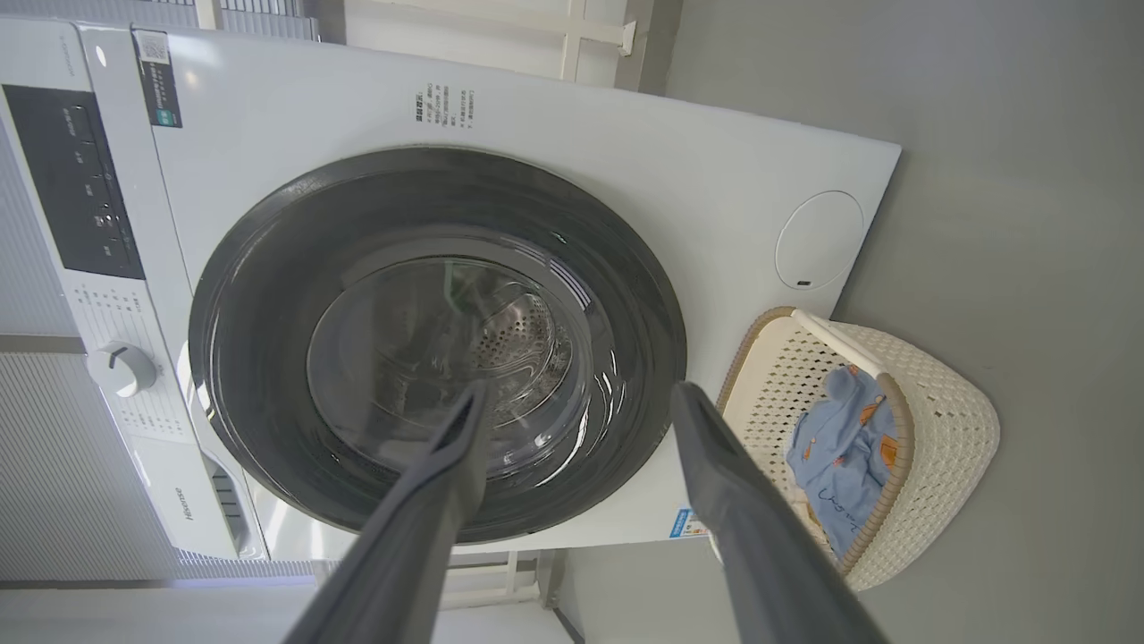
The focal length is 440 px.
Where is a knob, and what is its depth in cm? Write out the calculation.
Pixel: (121, 368)
Edges: (110, 342), (133, 394)
Apparent span = sqrt((133 - 110)^2 + (394 - 342)^2) = 57 px
Actual span: about 5.3 cm
Depth = focal length * actual span / apparent span = 440 * 5.3 / 57 = 40.9 cm
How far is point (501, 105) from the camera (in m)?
0.360
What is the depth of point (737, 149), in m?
0.415
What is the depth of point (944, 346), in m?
0.421
